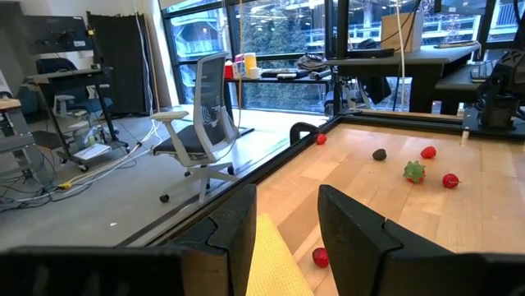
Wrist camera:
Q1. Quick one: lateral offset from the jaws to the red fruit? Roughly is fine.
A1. Right: 5 cm.

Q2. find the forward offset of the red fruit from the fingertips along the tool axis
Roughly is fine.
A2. Roughly 15 cm.

